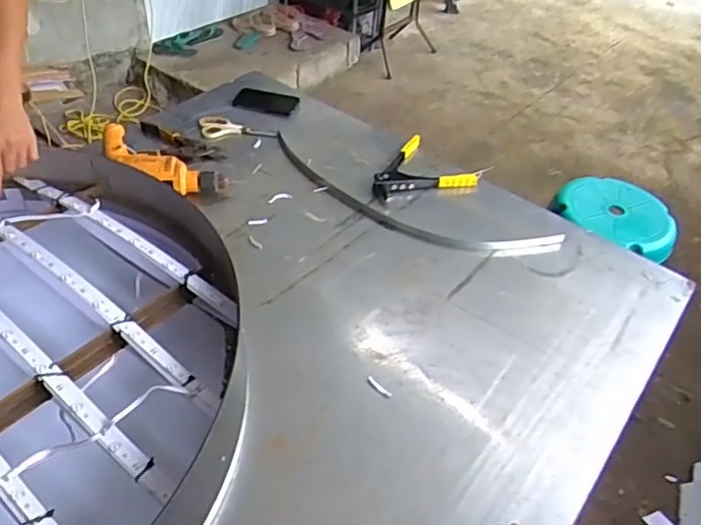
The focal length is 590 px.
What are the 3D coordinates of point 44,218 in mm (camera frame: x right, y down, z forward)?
(-526, -75, 1013)

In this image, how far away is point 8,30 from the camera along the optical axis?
40.14 inches

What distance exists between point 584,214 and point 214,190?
0.89m

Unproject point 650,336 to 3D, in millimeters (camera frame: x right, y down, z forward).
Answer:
(537, 132, 1056)

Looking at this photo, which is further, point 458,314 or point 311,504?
point 458,314

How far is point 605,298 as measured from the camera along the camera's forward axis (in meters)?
1.11

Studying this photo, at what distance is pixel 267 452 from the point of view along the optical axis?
0.84m

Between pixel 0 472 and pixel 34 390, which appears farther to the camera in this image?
pixel 34 390

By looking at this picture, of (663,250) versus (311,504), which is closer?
(311,504)

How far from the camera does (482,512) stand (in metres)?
0.80

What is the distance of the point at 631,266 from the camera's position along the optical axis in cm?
118.2

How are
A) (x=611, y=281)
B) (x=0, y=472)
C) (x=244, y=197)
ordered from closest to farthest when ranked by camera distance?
(x=0, y=472) < (x=611, y=281) < (x=244, y=197)

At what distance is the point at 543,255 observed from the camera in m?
1.21

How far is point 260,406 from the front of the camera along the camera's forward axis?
35.22 inches

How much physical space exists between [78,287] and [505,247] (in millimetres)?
822

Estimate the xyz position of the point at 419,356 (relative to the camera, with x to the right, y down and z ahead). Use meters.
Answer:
(0.115, 0.157, 0.989)

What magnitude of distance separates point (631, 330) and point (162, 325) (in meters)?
0.81

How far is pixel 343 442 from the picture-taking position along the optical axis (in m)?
0.85

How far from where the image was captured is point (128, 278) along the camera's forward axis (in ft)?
3.25

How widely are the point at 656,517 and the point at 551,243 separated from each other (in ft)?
2.88

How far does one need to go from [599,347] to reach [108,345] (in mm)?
813

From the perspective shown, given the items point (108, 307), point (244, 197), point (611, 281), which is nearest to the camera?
point (108, 307)

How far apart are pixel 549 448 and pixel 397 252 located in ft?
1.54
